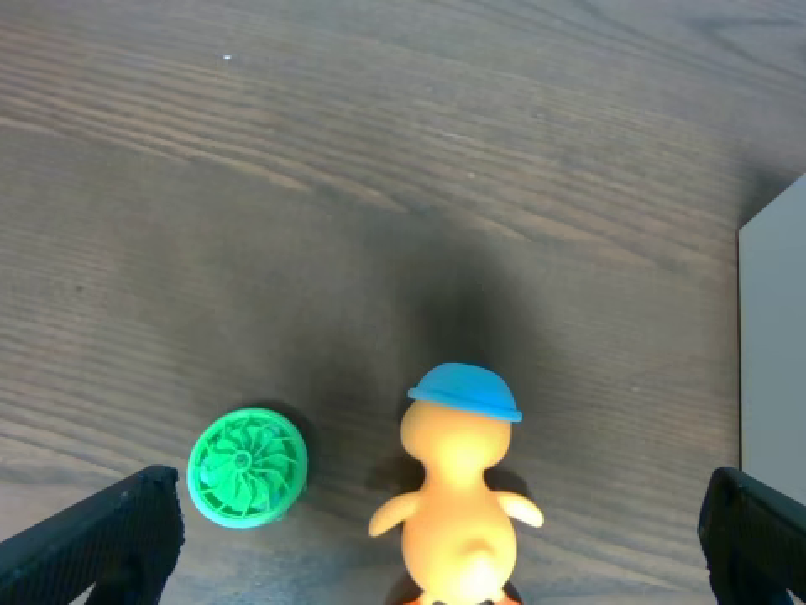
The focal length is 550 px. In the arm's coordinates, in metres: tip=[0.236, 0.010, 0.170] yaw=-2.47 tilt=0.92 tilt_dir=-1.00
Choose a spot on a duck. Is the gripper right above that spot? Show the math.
Duck: at (457, 540)
Going straight down, the gripper lands at: (378, 543)
Offset right in the picture ≈ 0.029 m
Offset up in the picture ≈ 0.000 m
Picture right, in the arm's axes = (cos(yaw), sin(yaw)) = (cos(-2.47), sin(-2.47)) = (-0.783, -0.622)
Picture up, in the arm's axes = (-sin(yaw), cos(yaw)) = (0.622, -0.783)
Move = offset right * picture right + offset up * picture up = 0.029 * (-0.783, -0.622) + 0.000 * (0.622, -0.783) = (-0.023, -0.018) m
Target = tip + move = (0.236, 0.010) + (-0.023, -0.018) = (0.213, -0.008) m
Distance to move = sqrt((-0.023)^2 + (-0.018)^2) = 0.029 m
Lined up (within 0.02 m)? 0.029 >= 0.02, so no
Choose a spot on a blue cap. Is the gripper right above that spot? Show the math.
Blue cap: at (465, 387)
Going straight down, the gripper lands at: (378, 543)
Offset right in the picture ≈ 0.033 m
Offset up in the picture ≈ 0.064 m
Picture right, in the arm's axes = (cos(yaw), sin(yaw)) = (cos(-2.47), sin(-2.47)) = (-0.783, -0.622)
Picture up, in the arm's axes = (-sin(yaw), cos(yaw)) = (0.622, -0.783)
Move = offset right * picture right + offset up * picture up = 0.033 * (-0.783, -0.622) + 0.064 * (0.622, -0.783) = (0.014, -0.071) m
Target = tip + move = (0.236, 0.010) + (0.014, -0.071) = (0.250, -0.061) m
Distance to move = sqrt(0.014^2 + (-0.071)^2) = 0.072 m
Lined up (within 0.02 m)? 0.072 >= 0.02, so no
